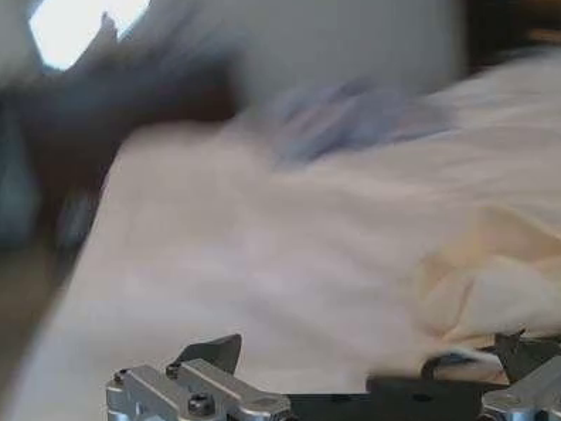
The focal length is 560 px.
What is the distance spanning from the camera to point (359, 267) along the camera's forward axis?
0.523 metres

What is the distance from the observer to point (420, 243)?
1.827 ft

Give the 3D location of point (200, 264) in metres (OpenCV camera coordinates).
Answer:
(-0.080, 0.055, 0.581)

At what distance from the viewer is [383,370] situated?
0.366 metres

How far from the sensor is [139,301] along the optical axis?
1.717 feet

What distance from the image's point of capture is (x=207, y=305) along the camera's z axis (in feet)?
1.645

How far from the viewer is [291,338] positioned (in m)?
0.430

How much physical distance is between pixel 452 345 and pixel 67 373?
269 mm

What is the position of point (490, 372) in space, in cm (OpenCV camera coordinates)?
(13.1, 10.1, 33.4)

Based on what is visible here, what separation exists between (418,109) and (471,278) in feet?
2.603

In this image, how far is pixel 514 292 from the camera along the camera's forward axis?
1.150 ft

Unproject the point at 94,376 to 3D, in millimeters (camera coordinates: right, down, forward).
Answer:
(-128, 115, 399)

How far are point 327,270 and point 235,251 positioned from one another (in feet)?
0.372

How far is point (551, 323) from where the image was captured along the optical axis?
13.56 inches

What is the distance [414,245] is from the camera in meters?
0.551

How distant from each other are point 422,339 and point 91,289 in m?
0.331
